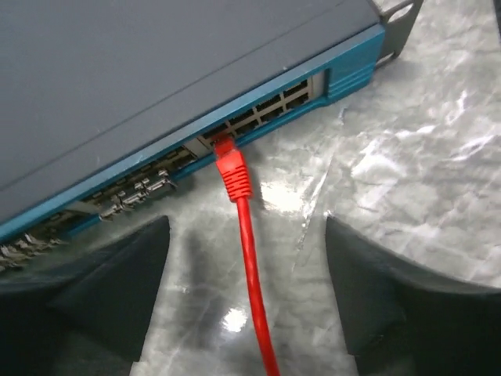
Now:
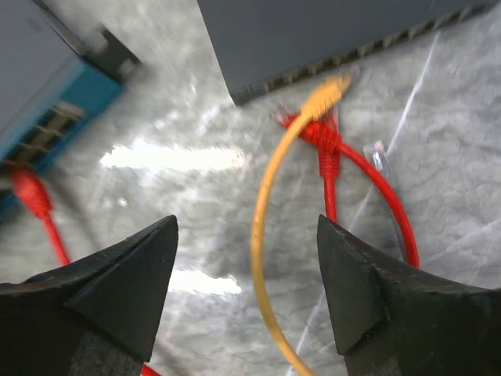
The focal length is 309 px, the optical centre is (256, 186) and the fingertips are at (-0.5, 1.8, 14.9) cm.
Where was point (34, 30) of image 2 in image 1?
out of view
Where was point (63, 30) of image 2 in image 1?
out of view
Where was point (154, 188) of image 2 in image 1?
[378, 211]
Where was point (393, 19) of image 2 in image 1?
out of view
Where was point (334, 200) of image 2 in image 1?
out of view
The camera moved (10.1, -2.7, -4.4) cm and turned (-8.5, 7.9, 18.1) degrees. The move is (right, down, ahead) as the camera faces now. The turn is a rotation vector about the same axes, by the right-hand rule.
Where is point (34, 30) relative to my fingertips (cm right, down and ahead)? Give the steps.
In image 1: out of view, so can't triangulate
Depth by eye ≈ 16.2 cm
Right of the camera ≈ -11.8 cm
Down from the camera ≈ -8.3 cm
From the fingertips = (right, down, depth) − fingertips = (-11.8, -8.3, 16.2) − (-0.5, 1.8, 14.9) = (-11.3, -10.1, 1.3) cm
Between the fingers? no
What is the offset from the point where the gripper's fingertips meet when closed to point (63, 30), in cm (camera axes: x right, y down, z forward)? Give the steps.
In image 1: out of view, so can't triangulate
Depth by eye ≈ 16.7 cm
Right of the camera ≈ -10.6 cm
Down from the camera ≈ -8.6 cm
From the fingertips = (right, down, depth) − fingertips = (-10.6, -8.6, 16.7) − (-0.5, 1.8, 14.9) = (-10.1, -10.4, 1.8) cm
Between the fingers? no
